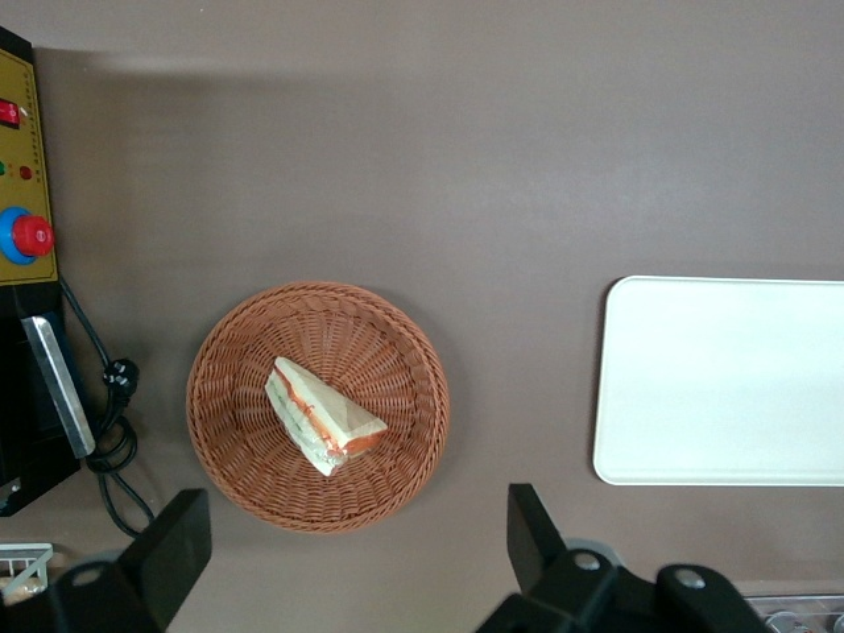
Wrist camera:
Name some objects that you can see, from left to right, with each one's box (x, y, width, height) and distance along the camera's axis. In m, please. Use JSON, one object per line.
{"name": "black yellow control box", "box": [0, 28, 58, 290], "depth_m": 0.538}
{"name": "brown wicker basket", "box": [187, 282, 263, 251], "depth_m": 0.603}
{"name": "wrapped sandwich", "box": [265, 357, 123, 119], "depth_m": 0.514}
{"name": "white rectangular tray", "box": [593, 277, 251, 210], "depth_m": 0.634}

